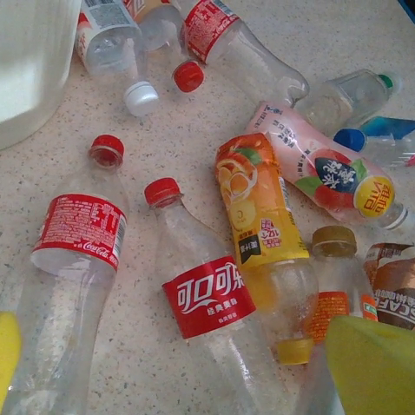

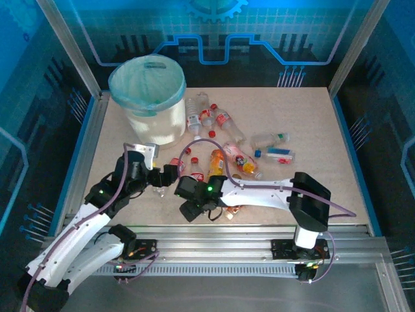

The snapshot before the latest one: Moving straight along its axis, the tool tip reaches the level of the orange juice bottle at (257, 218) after 18.5 cm.
